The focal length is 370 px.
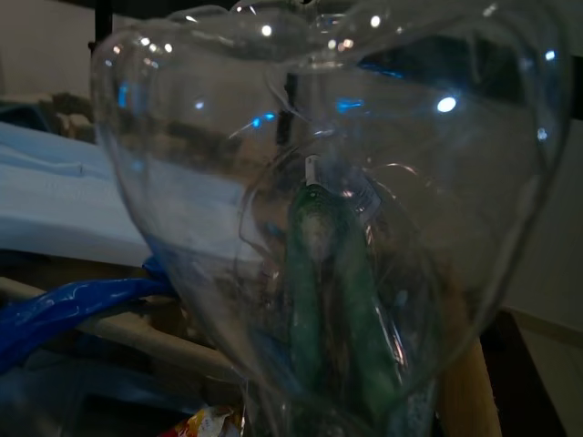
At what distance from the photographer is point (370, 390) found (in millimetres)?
86

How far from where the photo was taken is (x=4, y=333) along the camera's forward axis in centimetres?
12.7

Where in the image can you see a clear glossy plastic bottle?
(319, 228)
